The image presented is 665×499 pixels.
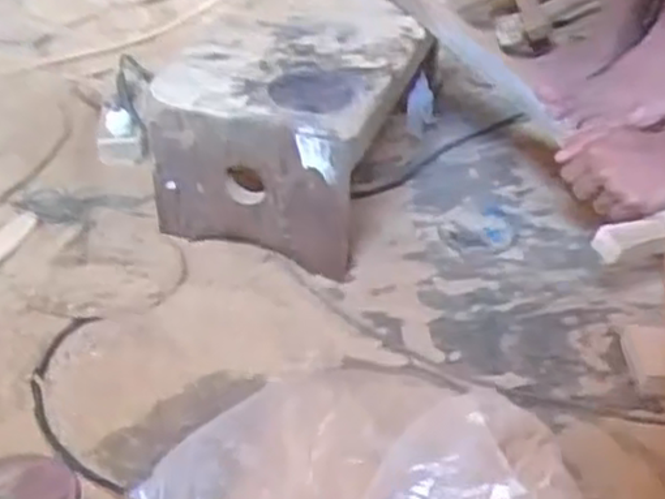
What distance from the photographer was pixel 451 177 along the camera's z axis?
1.187 metres

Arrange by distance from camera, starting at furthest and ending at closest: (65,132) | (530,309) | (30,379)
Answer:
(65,132), (530,309), (30,379)

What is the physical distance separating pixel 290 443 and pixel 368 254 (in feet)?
1.103

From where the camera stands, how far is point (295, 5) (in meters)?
1.142

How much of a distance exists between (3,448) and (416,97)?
693mm

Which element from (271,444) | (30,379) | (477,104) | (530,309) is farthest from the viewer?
(477,104)

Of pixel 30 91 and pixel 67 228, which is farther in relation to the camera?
pixel 30 91

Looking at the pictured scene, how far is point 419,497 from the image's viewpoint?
66.9cm

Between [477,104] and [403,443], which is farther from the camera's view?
[477,104]

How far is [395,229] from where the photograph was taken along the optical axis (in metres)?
1.085

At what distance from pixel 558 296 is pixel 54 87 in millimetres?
740

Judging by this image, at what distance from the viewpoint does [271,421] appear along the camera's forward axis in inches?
29.61

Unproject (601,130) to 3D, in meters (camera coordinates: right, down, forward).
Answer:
(0.282, -0.124, 0.963)

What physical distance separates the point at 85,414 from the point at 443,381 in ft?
1.092

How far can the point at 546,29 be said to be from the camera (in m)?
1.362

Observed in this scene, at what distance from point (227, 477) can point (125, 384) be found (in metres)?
0.203

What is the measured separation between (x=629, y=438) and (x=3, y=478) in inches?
21.62

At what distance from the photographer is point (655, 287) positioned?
99.0 cm

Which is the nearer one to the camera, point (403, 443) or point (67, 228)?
point (403, 443)

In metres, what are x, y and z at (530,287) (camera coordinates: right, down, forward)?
(0.217, 0.042, 1.014)

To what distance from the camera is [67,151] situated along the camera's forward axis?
1.159m

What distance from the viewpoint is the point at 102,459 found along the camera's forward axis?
81.0 cm

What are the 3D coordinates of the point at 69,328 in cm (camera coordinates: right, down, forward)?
(-26.0, 7.9, 92.7)
